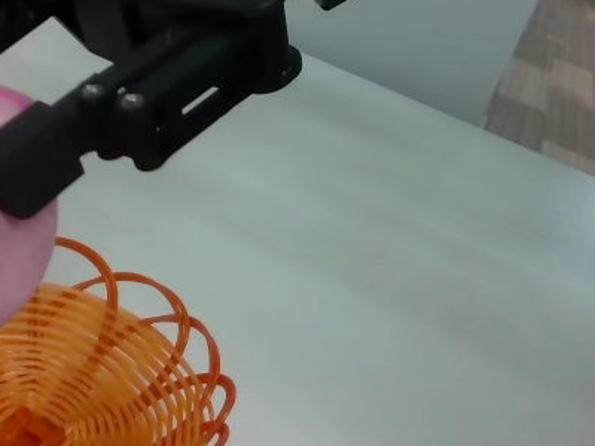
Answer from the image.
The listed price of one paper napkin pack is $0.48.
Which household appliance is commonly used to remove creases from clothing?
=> An iron
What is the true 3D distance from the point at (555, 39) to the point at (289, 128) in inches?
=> 174.5
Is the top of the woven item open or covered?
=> Open
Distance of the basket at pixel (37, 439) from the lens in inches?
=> 11.6
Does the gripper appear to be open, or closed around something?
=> Closed around a pink object
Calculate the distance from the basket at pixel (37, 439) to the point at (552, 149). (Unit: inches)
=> 116.2
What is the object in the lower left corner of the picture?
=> It is an orange woven basket with a looped rim.
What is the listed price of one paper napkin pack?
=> $0.48
